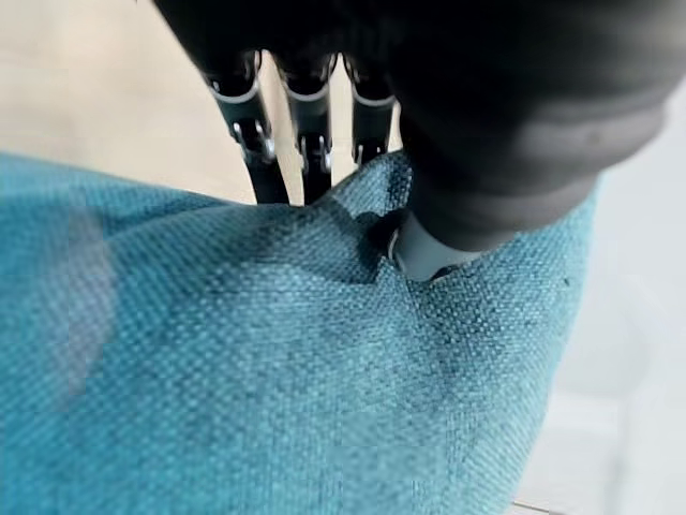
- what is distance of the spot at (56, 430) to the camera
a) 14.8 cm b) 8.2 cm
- b) 8.2 cm
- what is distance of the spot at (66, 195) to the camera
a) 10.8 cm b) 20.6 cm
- a) 10.8 cm
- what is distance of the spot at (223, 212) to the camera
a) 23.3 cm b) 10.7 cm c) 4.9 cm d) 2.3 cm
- b) 10.7 cm
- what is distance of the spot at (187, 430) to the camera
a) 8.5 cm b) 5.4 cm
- a) 8.5 cm
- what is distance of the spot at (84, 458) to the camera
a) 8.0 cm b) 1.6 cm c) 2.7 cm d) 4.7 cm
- a) 8.0 cm
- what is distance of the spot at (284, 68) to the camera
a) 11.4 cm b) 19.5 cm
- a) 11.4 cm
